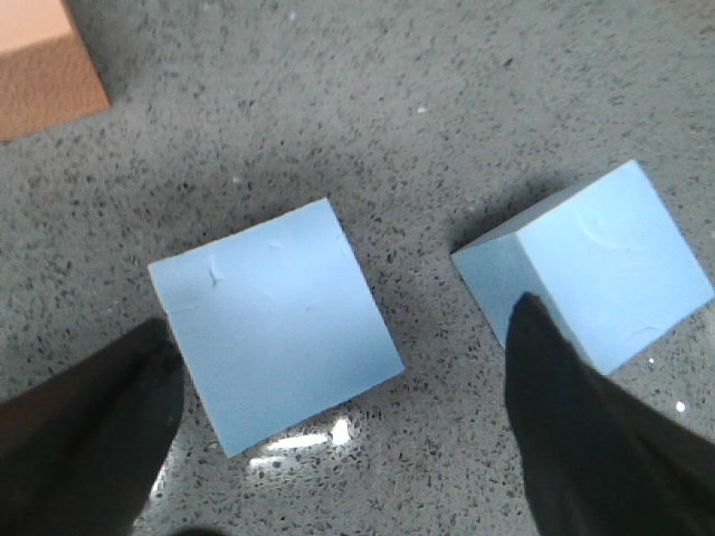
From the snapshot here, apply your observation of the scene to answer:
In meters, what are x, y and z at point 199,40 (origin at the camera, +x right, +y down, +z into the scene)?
(-0.067, -0.086, 0.233)

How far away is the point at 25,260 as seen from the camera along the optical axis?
0.203 metres

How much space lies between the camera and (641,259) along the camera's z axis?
0.648ft

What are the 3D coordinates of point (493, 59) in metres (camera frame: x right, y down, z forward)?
(0.065, -0.089, 0.266)

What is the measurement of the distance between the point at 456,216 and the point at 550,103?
78 mm

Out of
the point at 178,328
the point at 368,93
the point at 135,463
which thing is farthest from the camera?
the point at 368,93

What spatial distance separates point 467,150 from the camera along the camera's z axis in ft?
0.834

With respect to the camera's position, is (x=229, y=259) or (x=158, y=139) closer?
(x=229, y=259)

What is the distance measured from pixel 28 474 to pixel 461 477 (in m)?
0.197

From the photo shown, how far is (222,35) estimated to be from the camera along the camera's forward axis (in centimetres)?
23.6

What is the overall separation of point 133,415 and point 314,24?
20.5cm

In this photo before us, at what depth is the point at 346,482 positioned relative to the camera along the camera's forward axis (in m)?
0.218

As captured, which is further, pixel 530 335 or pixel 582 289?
pixel 582 289

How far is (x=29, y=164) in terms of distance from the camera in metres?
0.209

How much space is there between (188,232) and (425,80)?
12.7 centimetres

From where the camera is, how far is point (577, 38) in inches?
11.02

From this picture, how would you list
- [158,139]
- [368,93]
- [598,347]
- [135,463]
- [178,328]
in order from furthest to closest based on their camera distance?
1. [368,93]
2. [158,139]
3. [598,347]
4. [178,328]
5. [135,463]

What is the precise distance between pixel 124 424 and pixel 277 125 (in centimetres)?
17.0

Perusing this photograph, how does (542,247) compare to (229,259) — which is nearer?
(229,259)

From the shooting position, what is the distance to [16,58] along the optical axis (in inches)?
6.45

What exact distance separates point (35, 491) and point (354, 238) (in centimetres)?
17.7

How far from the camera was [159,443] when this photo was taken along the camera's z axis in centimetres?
9.5

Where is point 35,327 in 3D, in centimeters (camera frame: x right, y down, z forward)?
(-11.7, 3.1, 20.0)
